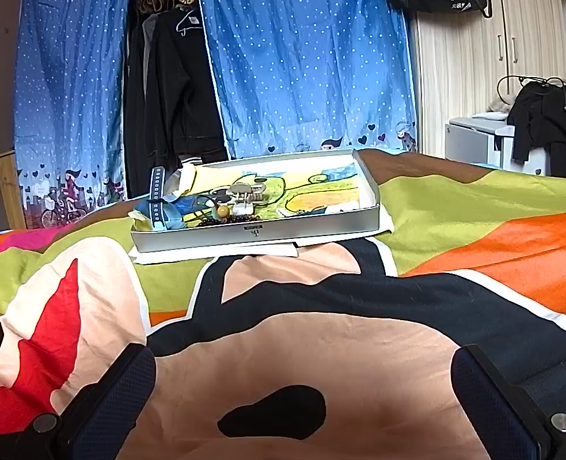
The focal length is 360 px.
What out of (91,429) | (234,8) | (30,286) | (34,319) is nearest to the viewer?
(91,429)

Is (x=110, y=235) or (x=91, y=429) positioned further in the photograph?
(x=110, y=235)

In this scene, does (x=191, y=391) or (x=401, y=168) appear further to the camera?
(x=401, y=168)

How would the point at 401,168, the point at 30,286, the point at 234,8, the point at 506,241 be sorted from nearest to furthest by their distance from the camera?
the point at 506,241 → the point at 30,286 → the point at 401,168 → the point at 234,8

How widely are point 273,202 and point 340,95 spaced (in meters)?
0.678

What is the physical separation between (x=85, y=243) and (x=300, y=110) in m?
0.836

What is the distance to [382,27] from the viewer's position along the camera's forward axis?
38.75 inches

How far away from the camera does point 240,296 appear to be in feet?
1.310

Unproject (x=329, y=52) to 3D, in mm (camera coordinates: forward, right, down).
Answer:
(1046, 145, -581)

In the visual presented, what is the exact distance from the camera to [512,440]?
0.059 m

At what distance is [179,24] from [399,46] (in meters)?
0.791

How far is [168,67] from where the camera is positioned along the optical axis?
3.689 ft

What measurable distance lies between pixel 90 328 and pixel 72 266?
12.9 centimetres

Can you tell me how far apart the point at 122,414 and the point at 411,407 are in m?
0.230

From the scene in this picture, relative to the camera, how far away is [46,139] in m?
1.224

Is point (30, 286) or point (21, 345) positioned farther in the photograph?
point (30, 286)

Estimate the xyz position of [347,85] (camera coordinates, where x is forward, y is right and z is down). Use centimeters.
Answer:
(104.9, 20.0, -46.3)

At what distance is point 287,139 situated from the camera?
3.840 feet

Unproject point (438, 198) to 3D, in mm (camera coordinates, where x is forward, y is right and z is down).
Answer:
(482, 227, -47)

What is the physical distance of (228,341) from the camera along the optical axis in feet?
1.189

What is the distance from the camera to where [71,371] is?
0.327 metres

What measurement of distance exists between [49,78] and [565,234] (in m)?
1.674

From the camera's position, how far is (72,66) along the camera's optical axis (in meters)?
1.099
